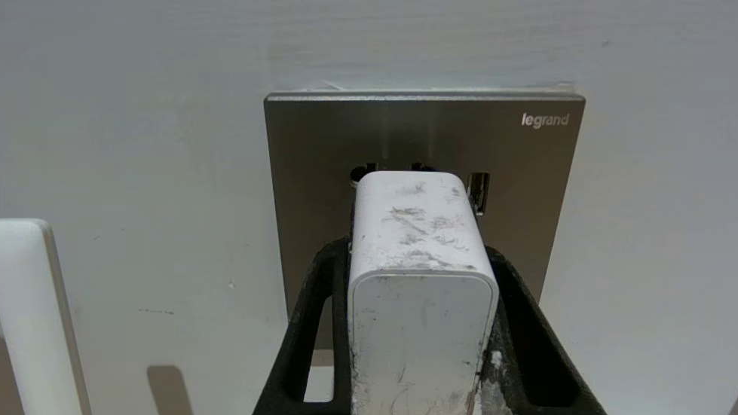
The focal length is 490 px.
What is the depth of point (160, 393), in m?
0.197
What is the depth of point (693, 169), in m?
0.147
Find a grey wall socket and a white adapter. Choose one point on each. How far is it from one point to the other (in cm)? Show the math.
Grey wall socket: at (321, 165), depth ≈ 13.5 cm
White adapter: at (421, 338), depth ≈ 10.4 cm
Difference in the image plane ≈ 5.0 cm
Depth difference = 13.5 - 10.4 = 3.1 cm
Total distance = sqrt(difference in the image plane^2 + depth difference^2) = sqrt(5.0^2 + 3.1^2) = 5.9 cm
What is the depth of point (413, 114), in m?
0.129
